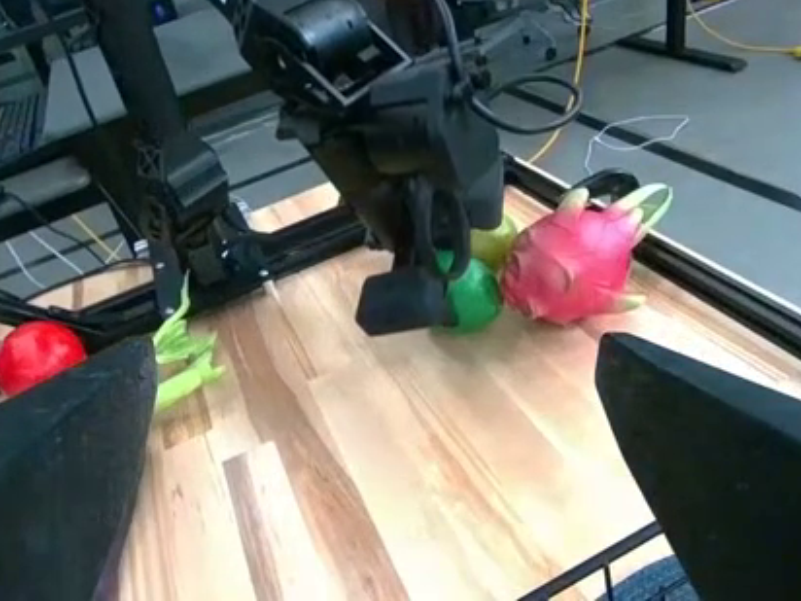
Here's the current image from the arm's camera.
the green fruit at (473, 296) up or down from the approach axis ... down
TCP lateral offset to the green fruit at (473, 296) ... right 0.111 m
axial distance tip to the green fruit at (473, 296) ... 0.384 m
